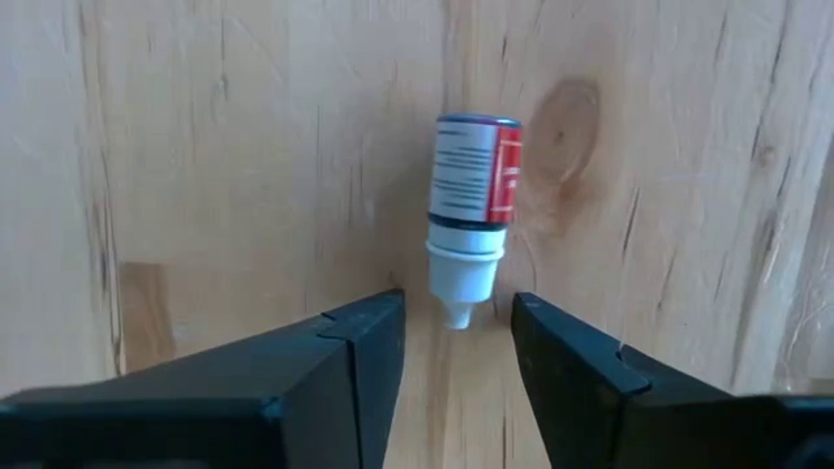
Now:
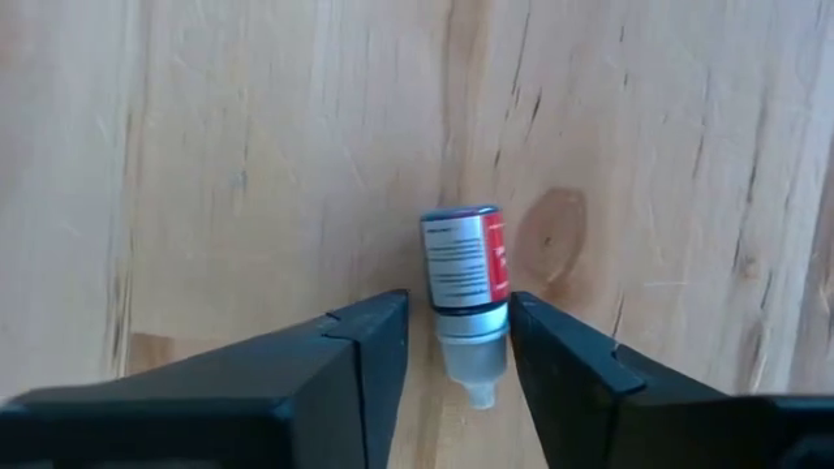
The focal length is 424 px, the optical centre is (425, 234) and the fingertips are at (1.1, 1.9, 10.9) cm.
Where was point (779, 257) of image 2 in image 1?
[799, 142]
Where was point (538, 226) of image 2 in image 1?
[550, 120]
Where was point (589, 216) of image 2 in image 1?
[603, 108]
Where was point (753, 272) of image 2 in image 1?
[772, 160]
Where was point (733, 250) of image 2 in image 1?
[752, 138]
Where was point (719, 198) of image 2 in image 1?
[741, 81]
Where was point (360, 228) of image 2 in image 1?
[358, 130]
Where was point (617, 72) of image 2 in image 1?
out of view
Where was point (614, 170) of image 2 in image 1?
[631, 54]
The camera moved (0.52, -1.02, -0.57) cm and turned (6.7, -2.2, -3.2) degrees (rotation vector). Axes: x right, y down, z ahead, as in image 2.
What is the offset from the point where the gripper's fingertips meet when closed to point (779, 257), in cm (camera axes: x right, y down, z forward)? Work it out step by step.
In image 1: (799, 142)
Lens distortion: small
Without the rotation = (799, 142) rotated by (-6.7, 2.2, 3.2) degrees = (826, 212)
Parallax in x = 826 − 779 = 47 px
Pixels from centre = 826 − 425 = 401 px
Depth = (focal length × move right − pixels from centre × move ahead) / parallax = (424 × 0.52 − 401 × (-0.57)) / 47 = (220.48 − (-228.57)) / 47 = 449.05 / 47 = 9.6 cm
Right of the camera = (x − centre x) × depth / focal length = (779 − 425) × 9.6 / 424 = 8.0 cm
Down from the camera = (y − centre y) × depth / focal length = (257 − 234) × 9.6 / 424 = 0.5 cm
Offset = (right, down, depth) − fingertips = (8.0, 0.5, 9.6) − (1.1, 1.9, 10.9) = (6.9, -1.4, -1.3) cm
Between the fingers? no
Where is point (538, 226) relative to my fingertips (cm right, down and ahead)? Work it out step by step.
In image 1: (550, 120)
Lens distortion: small
Without the rotation = (550, 120) rotated by (-6.7, 2.2, 3.2) degrees = (570, 178)
Parallax in y = 178 − 226 = -48 px
Pixels from centre = 178 − 234 = -56 px
Depth = (focal length × move down − pixels from centre × move ahead) / parallax = (424 × (-1.02) − (-56) × (-0.57)) / (-48) = (-432.48 − 31.92) / (-48) = -464.4 / (-48) = 9.7 cm
Right of the camera = (x − centre x) × depth / focal length = (538 − 425) × 9.7 / 424 = 2.6 cm
Down from the camera = (y − centre y) × depth / focal length = (226 − 234) × 9.7 / 424 = -0.2 cm
Offset = (right, down, depth) − fingertips = (2.6, -0.2, 9.7) − (1.1, 1.9, 10.9) = (1.5, -2.1, -1.2) cm
Between the fingers? no
